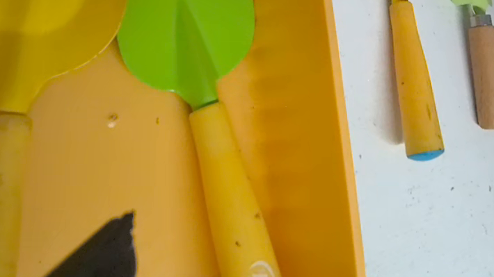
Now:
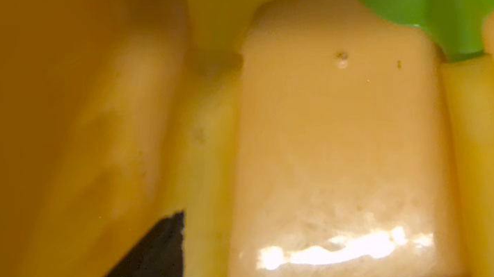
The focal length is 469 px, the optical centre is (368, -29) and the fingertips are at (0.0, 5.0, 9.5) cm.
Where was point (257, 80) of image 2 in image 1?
[42, 140]
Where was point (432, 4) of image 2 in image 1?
[182, 74]
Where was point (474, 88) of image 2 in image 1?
[213, 123]
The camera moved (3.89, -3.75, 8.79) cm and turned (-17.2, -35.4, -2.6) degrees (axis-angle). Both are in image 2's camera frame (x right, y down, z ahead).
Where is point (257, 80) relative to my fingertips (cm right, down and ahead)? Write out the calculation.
Same point in image 1: (42, 140)
Lens distortion: small
Without the rotation = (42, 140) rotated by (17.2, 35.4, 2.6) degrees = (378, -33)
Disparity in x = 378 − 257 = 121 px
Pixels from centre = 378 − 368 = 10 px
Depth = (focal length × move right − pixels from centre × move ahead) ÷ disparity = (469 × 3.89 − 10 × 8.79) ÷ 121 = (1824.41 − 87.9) ÷ 121 = 1736.51 ÷ 121 = 14.4 cm
Right of the camera ≈ -3.4 cm
Down from the camera ≈ 3.1 cm
From the fingertips = (right, down, depth) − fingertips = (-3.4, 3.1, 14.4) − (0.0, 5.0, 9.5) = (-3.4, -1.9, 4.9) cm
Between the fingers? no
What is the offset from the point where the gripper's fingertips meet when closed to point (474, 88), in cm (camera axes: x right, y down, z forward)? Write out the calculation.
Same point in image 1: (213, 123)
Lens distortion: small
Without the rotation = (213, 123) rotated by (17.2, 35.4, 2.6) degrees = (512, -28)
Disparity in y = -28 − 88 = -116 px
Pixels from centre = -28 − (-29) = 1 px
Depth = (focal length × move down − pixels from centre × move ahead) ÷ disparity = (469 × (-3.75) − 1 × 8.79) ÷ (-116) = (-1758.75 − 8.79) ÷ (-116) = -1767.54 ÷ (-116) = 15.2 cm
Right of the camera ≈ 3.5 cm
Down from the camera ≈ 3.6 cm
From the fingertips = (right, down, depth) − fingertips = (3.5, 3.6, 15.2) − (0.0, 5.0, 9.5) = (3.5, -1.4, 5.7) cm
Between the fingers? no
